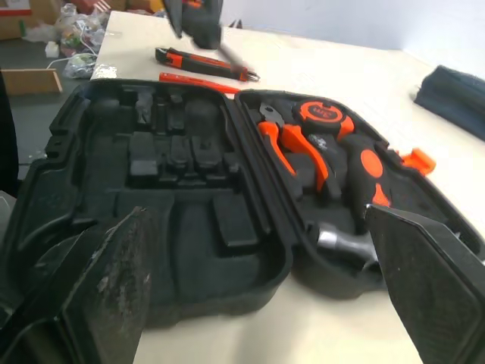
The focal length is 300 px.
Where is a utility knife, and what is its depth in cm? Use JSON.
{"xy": [198, 61], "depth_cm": 44.3}
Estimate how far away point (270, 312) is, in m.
0.17
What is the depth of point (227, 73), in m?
0.45
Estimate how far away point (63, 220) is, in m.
0.17
